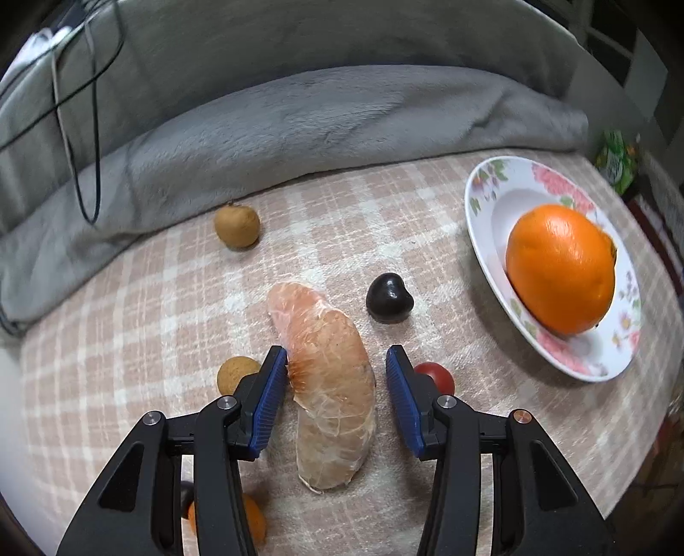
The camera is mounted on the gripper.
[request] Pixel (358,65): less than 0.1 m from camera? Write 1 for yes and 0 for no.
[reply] 0
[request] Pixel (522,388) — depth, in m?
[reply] 0.114
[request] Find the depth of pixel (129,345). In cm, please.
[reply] 13.1
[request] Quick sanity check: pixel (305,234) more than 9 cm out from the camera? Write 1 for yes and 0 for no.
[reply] 1
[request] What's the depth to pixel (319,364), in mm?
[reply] 106
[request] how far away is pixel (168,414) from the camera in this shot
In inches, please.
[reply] 4.5
